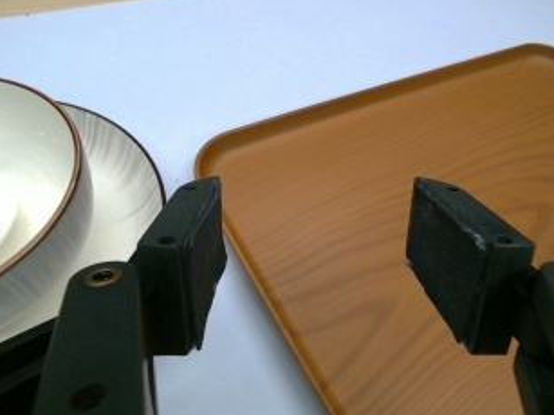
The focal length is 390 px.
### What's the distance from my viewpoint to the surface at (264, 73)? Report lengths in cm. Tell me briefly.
The depth of the surface at (264, 73) is 31.3 cm.

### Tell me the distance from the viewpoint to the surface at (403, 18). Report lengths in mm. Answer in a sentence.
The surface at (403, 18) appears at a camera distance of 391 mm.

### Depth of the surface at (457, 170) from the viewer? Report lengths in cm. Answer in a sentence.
Seen from the camera, the surface at (457, 170) lies at a depth of 26.7 cm.

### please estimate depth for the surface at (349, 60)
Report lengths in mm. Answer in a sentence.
The distance from the camera to the surface at (349, 60) is 336 mm.

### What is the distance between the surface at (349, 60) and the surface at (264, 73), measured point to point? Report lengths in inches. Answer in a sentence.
The vector from the surface at (349, 60) to the surface at (264, 73) has a length of 3.1 in.

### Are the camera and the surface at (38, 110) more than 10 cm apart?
yep

